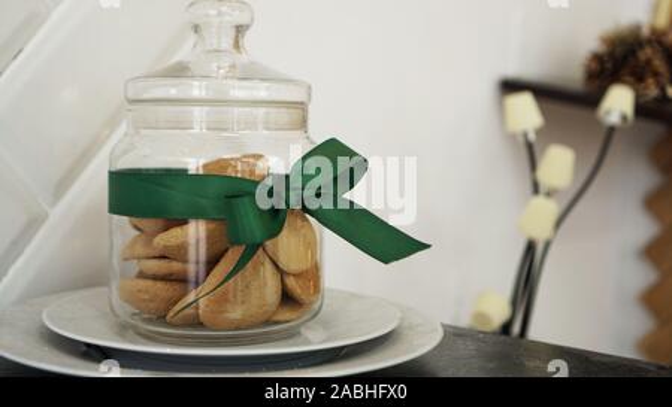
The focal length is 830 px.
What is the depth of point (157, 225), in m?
0.484
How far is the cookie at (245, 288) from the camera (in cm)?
47.2
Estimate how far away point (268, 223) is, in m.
0.487
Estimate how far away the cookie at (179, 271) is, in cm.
47.5
